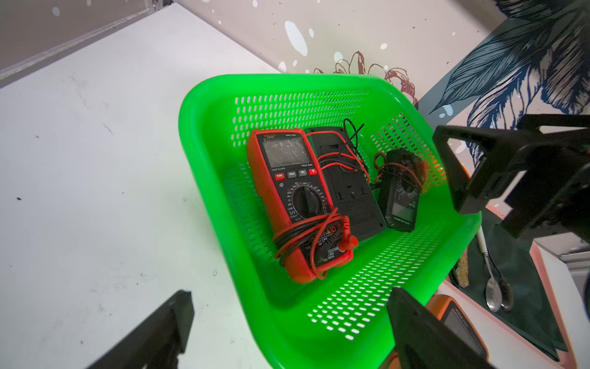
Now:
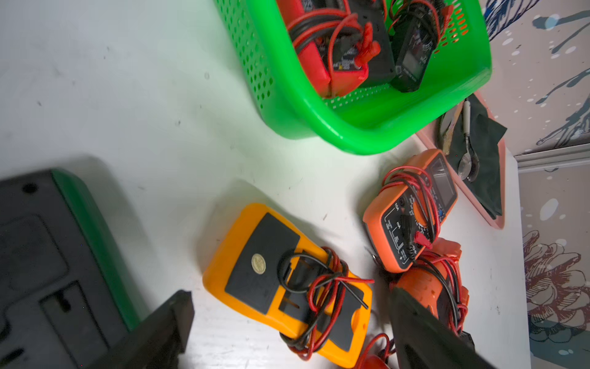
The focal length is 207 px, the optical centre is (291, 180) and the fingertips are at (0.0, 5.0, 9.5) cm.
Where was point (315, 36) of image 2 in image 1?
[300, 243]
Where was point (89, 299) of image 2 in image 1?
out of view
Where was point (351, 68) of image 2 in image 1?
[335, 255]
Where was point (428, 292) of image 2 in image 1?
out of view
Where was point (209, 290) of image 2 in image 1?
out of view
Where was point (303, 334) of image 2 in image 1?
out of view
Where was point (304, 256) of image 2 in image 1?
out of view
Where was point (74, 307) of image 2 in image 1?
out of view
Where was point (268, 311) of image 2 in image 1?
out of view
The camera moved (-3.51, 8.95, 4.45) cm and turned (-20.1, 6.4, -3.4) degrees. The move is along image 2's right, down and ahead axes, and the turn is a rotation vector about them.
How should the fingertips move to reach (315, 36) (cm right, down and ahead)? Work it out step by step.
Same point in image 1: (300, 243)
Lens distortion: small, but non-square pixels can throw off triangulation
Estimated depth ≈ 16.0 cm
Right of the camera ≈ 1.9 cm
Down from the camera ≈ -10.4 cm
Offset = (right, down, depth) - fingertips = (1.9, -10.4, 16.0) - (0.0, 5.0, 9.5) = (1.9, -15.4, 6.5) cm
Is that point where the fingertips would close? no
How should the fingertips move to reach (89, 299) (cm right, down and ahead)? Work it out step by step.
Same point in image 1: out of view, so can't triangulate
Estimated depth ≈ 10.0 cm
Right of the camera ≈ -9.8 cm
Down from the camera ≈ 5.4 cm
Offset = (right, down, depth) - fingertips = (-9.8, 5.4, 10.0) - (0.0, 5.0, 9.5) = (-9.8, 0.4, 0.5) cm
Is that point where the fingertips would close? no
